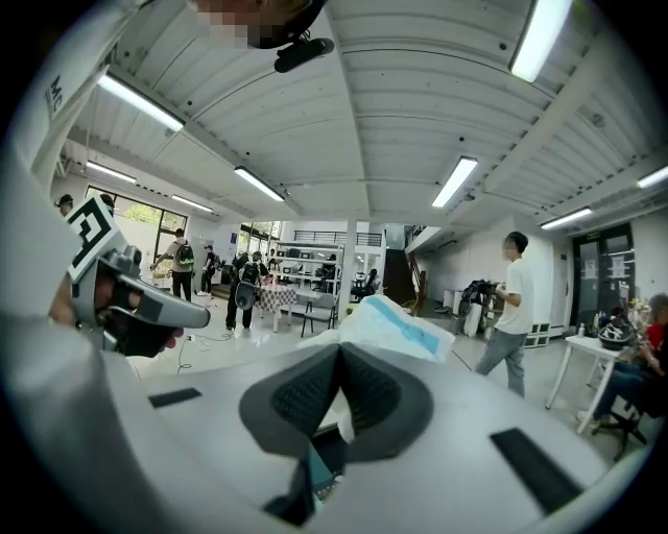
Operator: Estimate the true distance between the spot at <199, 283> and the spot at <462, 308>. In m, please.
Robot: About 7.50 meters
Operator: So how far away from us is the spot at <232, 331> in this picture (m)?
Robot: About 2.27 meters
Operator: how much further back is the spot at <263, 199> compared to the spot at <416, 194>
In m, please.
Robot: About 0.84 meters
Operator: Which is the closer of the two, the spot at <230, 231> or the spot at <365, 186>?
Robot: The spot at <365, 186>
Operator: Using depth, how far is the spot at <365, 186> from the spot at <416, 194> (m)?
Robot: About 1.11 meters
Operator: Tell me how far into the scene the spot at <199, 283> sits, measured from the camera. In m, please.
Robot: About 4.18 meters
